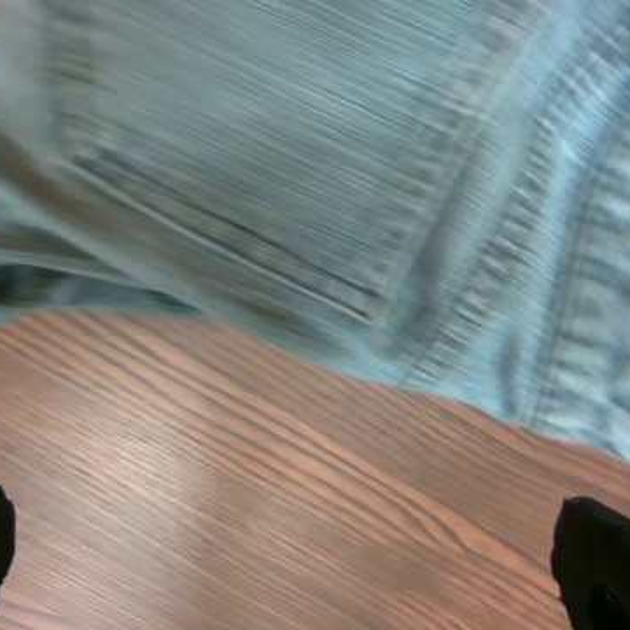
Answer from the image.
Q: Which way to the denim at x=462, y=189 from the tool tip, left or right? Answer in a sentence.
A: With the gripper as reference, the denim at x=462, y=189 sits to the right.
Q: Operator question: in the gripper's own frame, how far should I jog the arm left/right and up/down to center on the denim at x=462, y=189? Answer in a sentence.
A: To line the gripper up with the denim at x=462, y=189 in its own frame, it should move 0.067 meters to the right and 0.021 meters up.
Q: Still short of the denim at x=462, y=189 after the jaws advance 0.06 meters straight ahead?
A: yes
